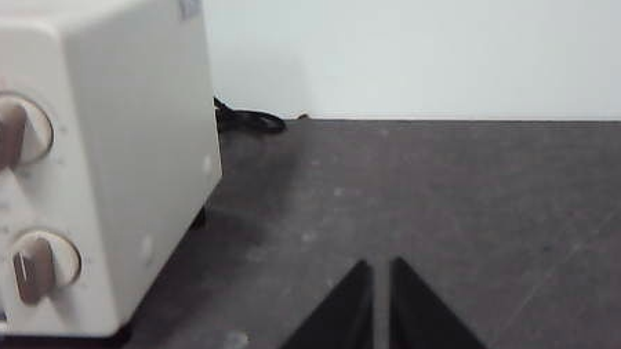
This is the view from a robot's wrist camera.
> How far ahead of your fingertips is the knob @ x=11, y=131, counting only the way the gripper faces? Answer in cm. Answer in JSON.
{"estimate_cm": 16.6}
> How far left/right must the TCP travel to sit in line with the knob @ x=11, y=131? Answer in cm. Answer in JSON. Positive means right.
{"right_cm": -17.0}
